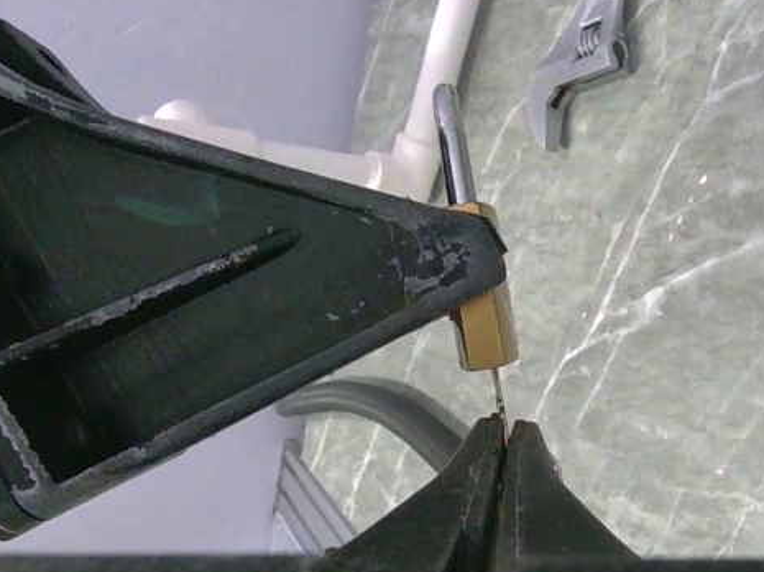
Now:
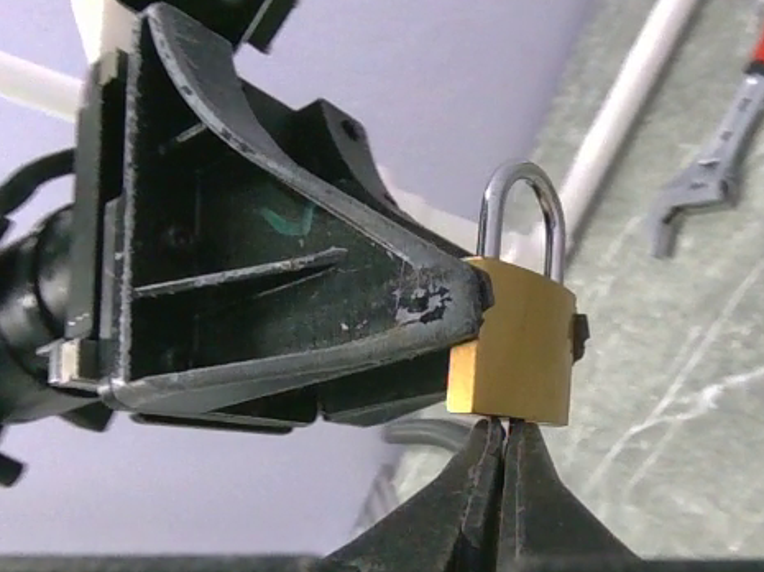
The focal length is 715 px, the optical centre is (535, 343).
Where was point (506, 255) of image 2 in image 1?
[371, 181]
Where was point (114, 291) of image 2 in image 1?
moved
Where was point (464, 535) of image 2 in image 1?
on the gripper
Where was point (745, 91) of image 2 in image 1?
out of view
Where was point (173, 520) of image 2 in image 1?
hidden
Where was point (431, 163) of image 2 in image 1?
[251, 87]
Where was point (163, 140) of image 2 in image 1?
moved
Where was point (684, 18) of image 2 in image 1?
out of view
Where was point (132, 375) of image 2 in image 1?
moved
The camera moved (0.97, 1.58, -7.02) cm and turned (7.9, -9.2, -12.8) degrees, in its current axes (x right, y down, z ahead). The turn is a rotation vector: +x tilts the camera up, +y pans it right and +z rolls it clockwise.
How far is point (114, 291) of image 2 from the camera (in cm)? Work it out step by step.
Same point in image 1: it moved, so can't triangulate
Estimated depth ≈ 15.6 cm
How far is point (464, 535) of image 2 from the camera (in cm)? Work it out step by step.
Same point in image 1: it moves with the camera, so can't triangulate
Estimated depth ≈ 8.5 cm
